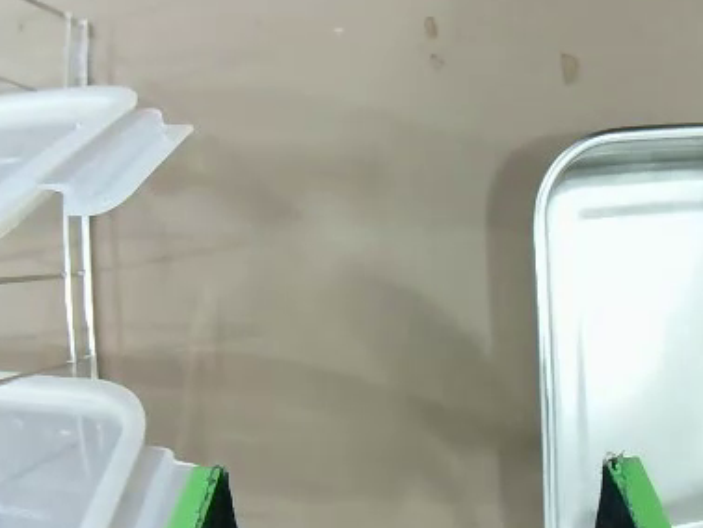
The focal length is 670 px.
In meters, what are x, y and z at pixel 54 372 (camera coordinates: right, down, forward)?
(-0.122, 0.043, 0.255)

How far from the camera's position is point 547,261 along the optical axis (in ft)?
0.776

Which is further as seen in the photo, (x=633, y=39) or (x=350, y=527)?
(x=350, y=527)

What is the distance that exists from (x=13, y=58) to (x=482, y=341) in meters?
0.220

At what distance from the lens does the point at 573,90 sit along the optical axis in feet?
0.760

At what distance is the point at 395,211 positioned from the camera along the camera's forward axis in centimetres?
24.0

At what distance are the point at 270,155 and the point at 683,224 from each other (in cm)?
15.6

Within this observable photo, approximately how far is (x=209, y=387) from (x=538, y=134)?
154 mm

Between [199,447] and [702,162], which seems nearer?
[702,162]

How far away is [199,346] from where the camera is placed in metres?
0.249

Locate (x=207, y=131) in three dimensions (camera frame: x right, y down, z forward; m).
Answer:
(-0.054, -0.049, 0.243)

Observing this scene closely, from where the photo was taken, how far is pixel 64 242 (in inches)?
9.85

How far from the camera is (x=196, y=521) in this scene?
4.47 inches

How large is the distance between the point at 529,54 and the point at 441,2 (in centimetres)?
3.7

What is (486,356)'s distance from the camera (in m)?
0.242

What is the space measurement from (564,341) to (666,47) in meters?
0.119

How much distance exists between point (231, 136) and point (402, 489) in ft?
0.485

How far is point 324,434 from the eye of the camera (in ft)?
0.816

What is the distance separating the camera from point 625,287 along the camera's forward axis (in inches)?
9.26

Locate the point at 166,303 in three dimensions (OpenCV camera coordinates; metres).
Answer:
(-0.070, 0.015, 0.249)
